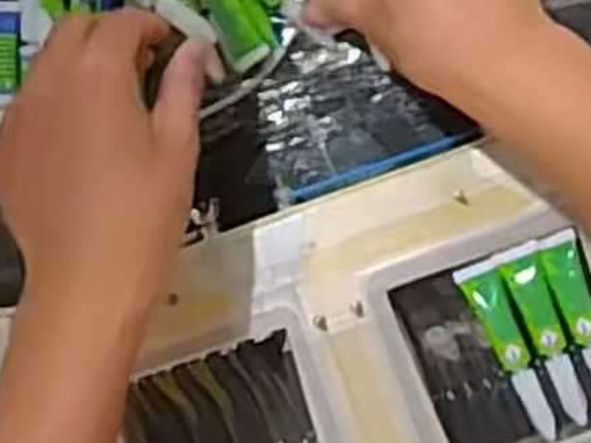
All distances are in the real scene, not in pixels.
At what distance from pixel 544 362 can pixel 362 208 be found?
0.344 feet

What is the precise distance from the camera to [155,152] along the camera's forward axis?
405 millimetres

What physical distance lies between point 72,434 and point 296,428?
0.430ft

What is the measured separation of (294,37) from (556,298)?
17.3cm

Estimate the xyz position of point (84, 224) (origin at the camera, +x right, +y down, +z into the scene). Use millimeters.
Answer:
(-76, 1, 385)

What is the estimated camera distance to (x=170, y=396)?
478 millimetres

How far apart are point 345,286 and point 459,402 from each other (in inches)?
2.92

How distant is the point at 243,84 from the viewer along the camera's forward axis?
503 mm

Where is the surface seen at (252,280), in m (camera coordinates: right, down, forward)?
(-0.019, 0.026, 0.467)

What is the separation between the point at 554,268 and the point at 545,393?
0.06 metres

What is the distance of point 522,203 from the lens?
44.8cm

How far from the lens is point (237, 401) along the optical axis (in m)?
0.48

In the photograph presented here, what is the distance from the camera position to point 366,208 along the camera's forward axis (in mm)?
464

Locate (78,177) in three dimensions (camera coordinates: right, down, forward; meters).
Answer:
(-0.079, -0.016, 0.387)

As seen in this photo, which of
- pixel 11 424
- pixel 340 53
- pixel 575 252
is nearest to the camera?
pixel 11 424

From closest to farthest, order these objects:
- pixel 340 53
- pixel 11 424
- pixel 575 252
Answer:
pixel 11 424
pixel 575 252
pixel 340 53

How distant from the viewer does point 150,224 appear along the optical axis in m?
0.39

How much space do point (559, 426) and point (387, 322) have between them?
87 mm

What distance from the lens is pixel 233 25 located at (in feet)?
1.61

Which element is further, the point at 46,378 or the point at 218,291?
the point at 218,291

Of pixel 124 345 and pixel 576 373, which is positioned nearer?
pixel 124 345

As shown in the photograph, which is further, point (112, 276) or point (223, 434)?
point (223, 434)

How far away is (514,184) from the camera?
0.45m
